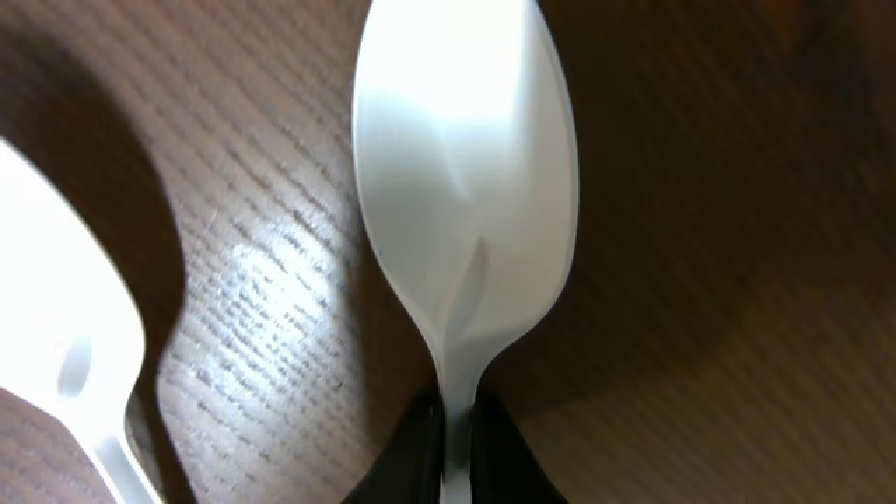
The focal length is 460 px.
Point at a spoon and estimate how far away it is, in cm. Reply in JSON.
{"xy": [465, 132], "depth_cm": 7.6}
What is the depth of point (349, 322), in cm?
9.0
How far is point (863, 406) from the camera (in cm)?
9.8
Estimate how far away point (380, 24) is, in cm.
7.1
